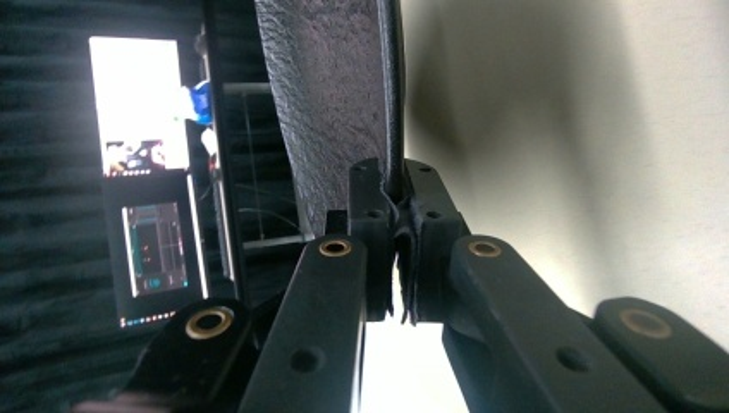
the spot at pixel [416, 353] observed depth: 0.286 metres.
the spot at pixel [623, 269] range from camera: 0.131 metres.
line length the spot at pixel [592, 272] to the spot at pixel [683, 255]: 0.032 metres.
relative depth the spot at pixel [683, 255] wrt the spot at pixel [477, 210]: -0.086 metres.
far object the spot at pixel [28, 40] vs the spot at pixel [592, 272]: The spot at pixel [28, 40].
